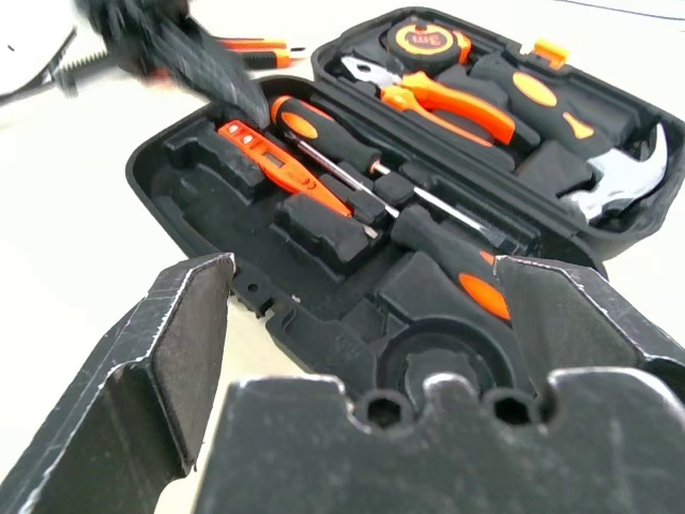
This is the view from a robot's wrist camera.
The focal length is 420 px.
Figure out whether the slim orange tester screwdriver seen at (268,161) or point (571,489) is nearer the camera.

point (571,489)

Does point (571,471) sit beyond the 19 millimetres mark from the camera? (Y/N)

Y

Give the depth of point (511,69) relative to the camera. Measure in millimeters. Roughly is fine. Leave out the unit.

306

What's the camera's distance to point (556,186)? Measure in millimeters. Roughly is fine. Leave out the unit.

245

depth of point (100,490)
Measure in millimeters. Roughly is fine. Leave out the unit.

56

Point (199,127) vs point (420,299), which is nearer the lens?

point (420,299)

